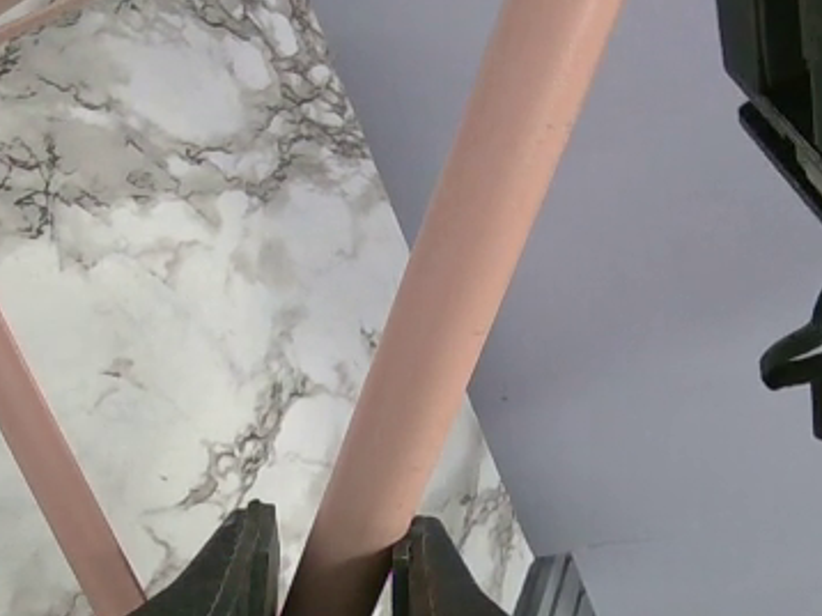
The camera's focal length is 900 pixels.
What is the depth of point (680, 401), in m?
0.533
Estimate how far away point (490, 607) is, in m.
0.101
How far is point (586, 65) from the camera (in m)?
0.106
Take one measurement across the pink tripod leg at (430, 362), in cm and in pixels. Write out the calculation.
Physical size ≈ 1.3 cm
Endpoints: (382, 343), (469, 378)
Apparent size = √((469 - 382)² + (378 - 343)²) = 94 px
